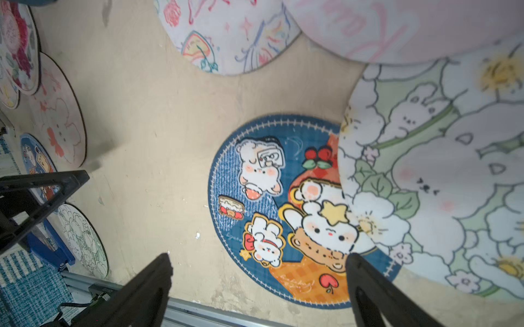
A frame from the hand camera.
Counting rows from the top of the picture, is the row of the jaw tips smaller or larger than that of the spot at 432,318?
The row number is smaller for the jaw tips.
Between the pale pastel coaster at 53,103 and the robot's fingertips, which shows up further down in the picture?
The robot's fingertips are further down in the picture.
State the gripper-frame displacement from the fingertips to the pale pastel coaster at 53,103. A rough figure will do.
35 cm left, 3 cm up and 25 cm forward.
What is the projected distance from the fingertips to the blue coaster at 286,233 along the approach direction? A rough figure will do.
About 7 cm, forward only.
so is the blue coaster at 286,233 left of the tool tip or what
Nope
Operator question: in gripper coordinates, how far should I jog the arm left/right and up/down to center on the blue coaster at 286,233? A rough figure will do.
Shift 3 cm right and 5 cm down.
